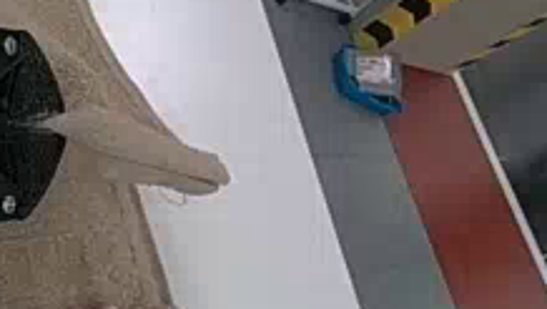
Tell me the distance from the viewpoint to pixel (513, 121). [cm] ~327.2 cm
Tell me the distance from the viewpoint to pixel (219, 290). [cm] ~35.6 cm
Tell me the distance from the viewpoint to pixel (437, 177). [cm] ~234.4 cm
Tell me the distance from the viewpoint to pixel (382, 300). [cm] ~176.3 cm
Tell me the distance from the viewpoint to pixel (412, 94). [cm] ~252.7 cm
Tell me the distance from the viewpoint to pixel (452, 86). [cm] ~288.9 cm
